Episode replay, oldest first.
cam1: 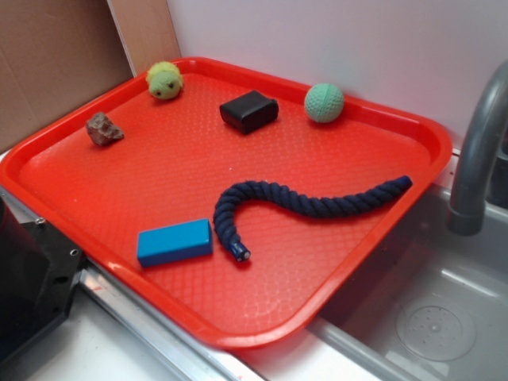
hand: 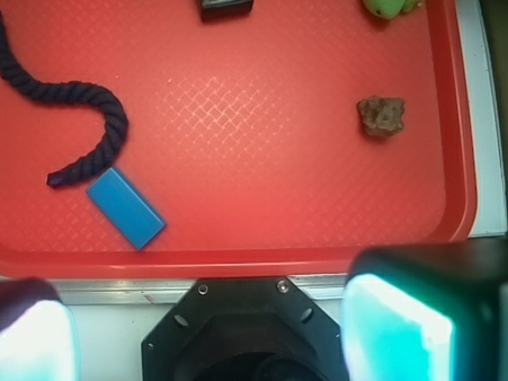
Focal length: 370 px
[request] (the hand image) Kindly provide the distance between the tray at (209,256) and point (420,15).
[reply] 277 mm
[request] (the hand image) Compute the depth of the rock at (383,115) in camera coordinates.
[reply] 293 mm
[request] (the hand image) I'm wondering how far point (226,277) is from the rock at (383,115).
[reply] 172 mm
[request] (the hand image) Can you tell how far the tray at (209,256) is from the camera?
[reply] 289 mm
